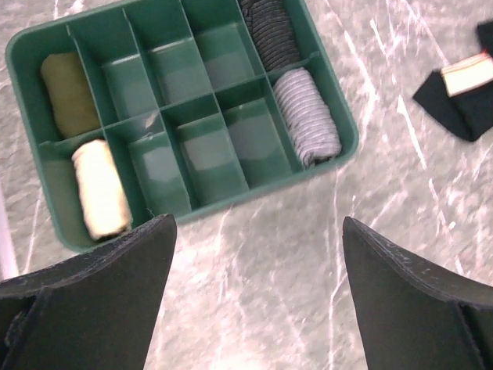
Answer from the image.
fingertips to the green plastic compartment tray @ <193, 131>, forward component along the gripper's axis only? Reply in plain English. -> 23.1 centimeters in the pointing direction.
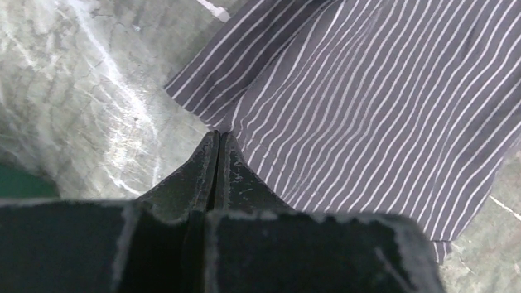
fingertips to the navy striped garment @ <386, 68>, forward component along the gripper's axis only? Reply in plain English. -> 5.3 centimeters in the pointing direction.
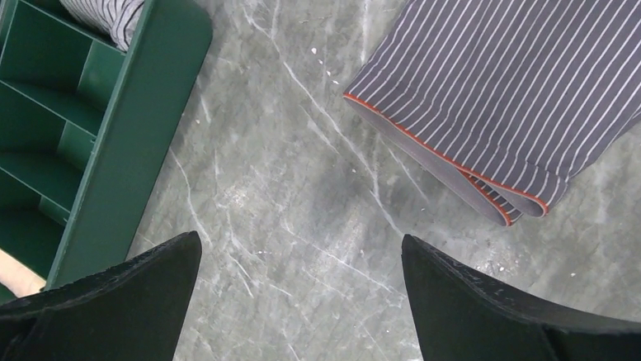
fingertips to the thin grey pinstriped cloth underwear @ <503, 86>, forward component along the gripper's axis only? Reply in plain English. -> 13.2 centimeters in the pointing direction.
